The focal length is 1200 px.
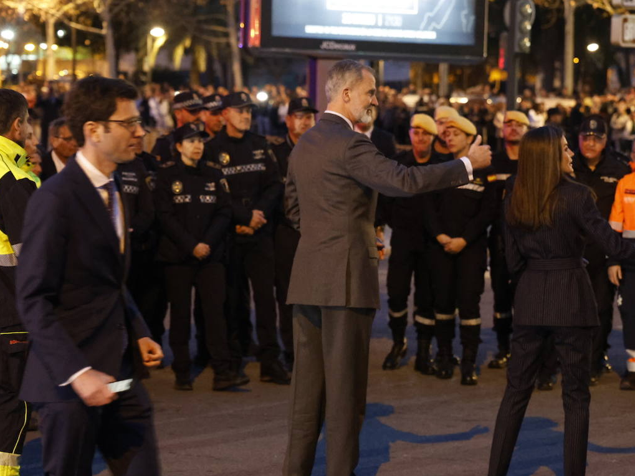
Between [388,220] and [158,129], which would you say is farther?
[158,129]

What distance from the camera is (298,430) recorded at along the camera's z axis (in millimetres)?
6199

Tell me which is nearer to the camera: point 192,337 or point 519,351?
point 519,351

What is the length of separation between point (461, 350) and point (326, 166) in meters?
5.20

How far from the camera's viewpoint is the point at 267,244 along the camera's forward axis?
32.0ft

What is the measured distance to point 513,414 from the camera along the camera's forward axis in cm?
623

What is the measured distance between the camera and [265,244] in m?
9.73

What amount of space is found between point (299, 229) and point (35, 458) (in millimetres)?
2275

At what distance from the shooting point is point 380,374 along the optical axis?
9786mm

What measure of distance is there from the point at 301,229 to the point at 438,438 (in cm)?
227

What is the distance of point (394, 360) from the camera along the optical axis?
9968 millimetres

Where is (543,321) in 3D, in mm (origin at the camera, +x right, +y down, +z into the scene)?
(1160, 428, 6136)

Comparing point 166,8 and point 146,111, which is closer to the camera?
point 146,111

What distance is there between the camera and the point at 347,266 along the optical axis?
5.93 m

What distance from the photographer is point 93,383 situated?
420 centimetres

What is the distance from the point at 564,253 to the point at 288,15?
7.47 meters

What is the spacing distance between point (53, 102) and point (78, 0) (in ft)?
77.3

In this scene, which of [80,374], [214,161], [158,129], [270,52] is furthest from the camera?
[158,129]

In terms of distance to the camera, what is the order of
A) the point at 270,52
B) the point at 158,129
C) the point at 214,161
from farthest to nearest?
the point at 158,129 → the point at 270,52 → the point at 214,161

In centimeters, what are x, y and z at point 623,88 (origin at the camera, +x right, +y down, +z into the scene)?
(1534, -748, 5950)

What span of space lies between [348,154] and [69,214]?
6.10 ft

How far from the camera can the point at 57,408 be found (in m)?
4.32

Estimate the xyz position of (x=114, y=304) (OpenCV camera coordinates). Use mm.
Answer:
(-738, 242, 4405)
